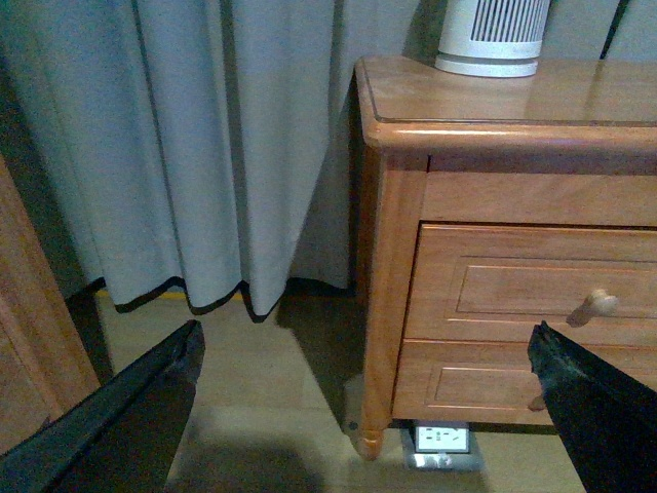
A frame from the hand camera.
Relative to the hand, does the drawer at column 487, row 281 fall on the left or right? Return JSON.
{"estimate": "right"}
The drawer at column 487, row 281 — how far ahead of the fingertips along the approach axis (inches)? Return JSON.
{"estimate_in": 9.9}
